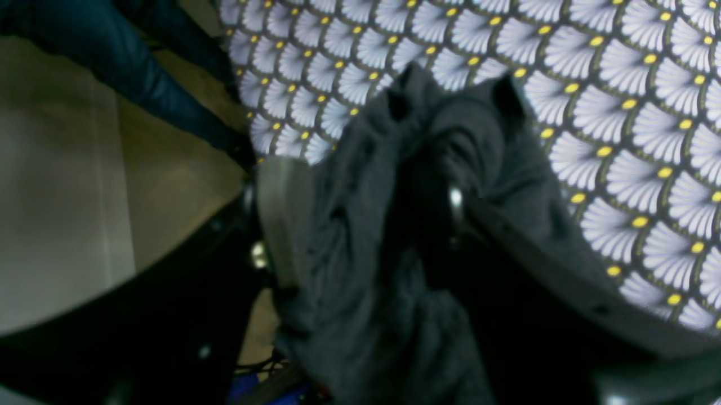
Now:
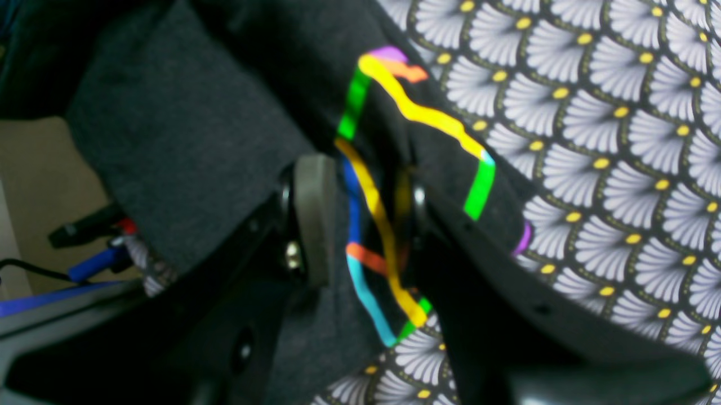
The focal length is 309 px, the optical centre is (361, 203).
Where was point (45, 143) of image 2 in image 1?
[176, 194]
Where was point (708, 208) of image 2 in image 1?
out of view
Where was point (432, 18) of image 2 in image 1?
[663, 255]
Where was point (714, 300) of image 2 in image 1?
out of view
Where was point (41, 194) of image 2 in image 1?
[167, 236]
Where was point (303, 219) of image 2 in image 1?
moved
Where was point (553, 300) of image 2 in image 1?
on the gripper
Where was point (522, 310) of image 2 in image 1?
on the gripper
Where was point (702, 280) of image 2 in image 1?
out of view
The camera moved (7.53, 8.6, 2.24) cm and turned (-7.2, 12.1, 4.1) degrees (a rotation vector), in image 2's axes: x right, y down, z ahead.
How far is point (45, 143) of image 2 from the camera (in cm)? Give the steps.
In image 1: (176, 194)
Lens distortion: small
Without the rotation = (176, 194) rotated by (7.2, -12.1, -4.1) degrees = (68, 168)
Disparity in y = 168 - 143 = 25 px
Pixels from centre = 168 - 203 = -35 px
Depth = (focal length * move down - pixels from centre * move ahead) / disparity = (309 * 8.6 - (-35) * 2.24) / 25 = (2657.4 - (-78.4)) / 25 = 2735.8 / 25 = 109.4 cm
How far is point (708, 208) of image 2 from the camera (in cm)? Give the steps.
In image 1: out of view, so can't triangulate
Depth ~ 13.7 cm
